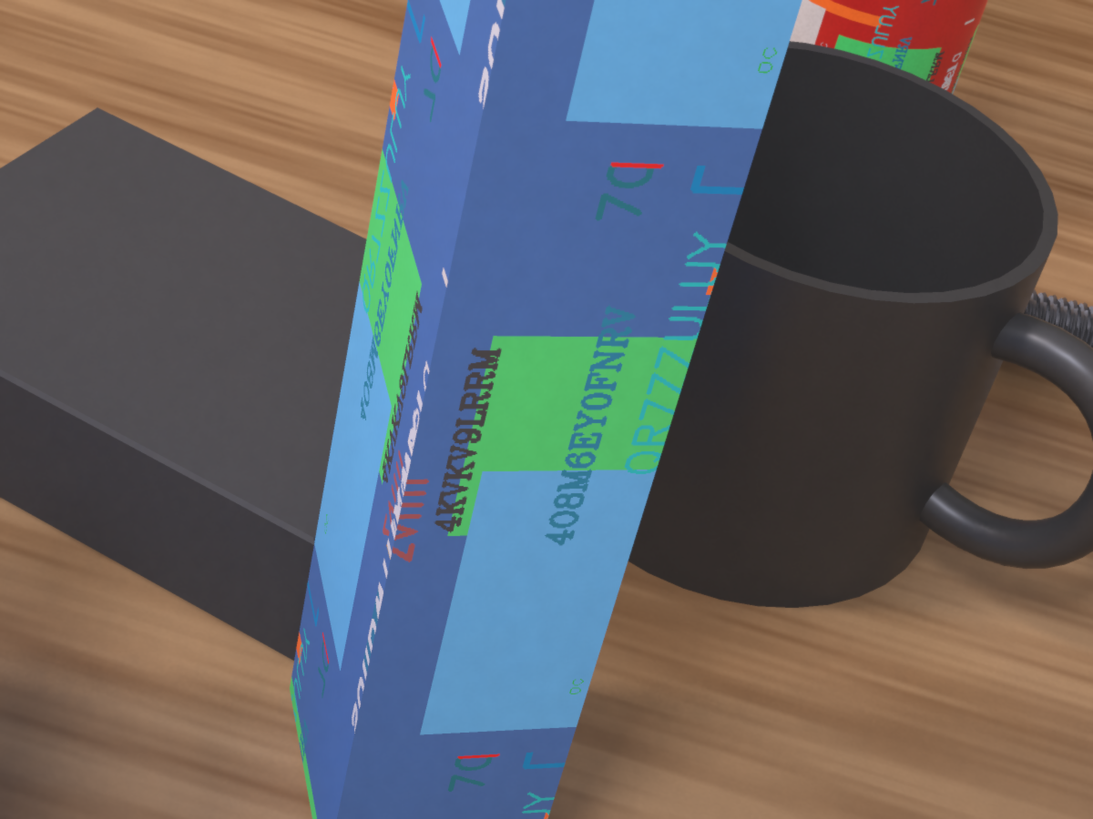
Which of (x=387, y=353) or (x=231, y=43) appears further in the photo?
(x=231, y=43)

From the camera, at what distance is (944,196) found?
0.45 m

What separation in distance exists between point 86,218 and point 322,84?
13.2 cm

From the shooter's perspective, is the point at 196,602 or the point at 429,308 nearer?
the point at 429,308

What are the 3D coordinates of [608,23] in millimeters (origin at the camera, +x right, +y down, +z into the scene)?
(8, -47, 247)

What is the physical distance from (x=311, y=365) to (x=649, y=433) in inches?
4.95

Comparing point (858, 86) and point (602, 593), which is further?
point (858, 86)

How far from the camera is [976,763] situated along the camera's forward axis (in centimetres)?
40.3

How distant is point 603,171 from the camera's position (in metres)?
0.26

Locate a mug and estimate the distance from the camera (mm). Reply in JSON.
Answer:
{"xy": [853, 378], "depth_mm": 386}

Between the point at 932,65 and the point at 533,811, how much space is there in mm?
254

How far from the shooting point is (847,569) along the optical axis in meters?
0.42

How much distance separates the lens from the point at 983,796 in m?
0.40

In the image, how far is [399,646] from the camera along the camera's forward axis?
0.31 metres

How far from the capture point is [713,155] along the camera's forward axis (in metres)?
0.26

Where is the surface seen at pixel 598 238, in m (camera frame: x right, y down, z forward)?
(0.007, -0.022, 0.269)

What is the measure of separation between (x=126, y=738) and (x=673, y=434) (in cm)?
12.0

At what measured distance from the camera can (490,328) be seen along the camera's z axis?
0.903 feet
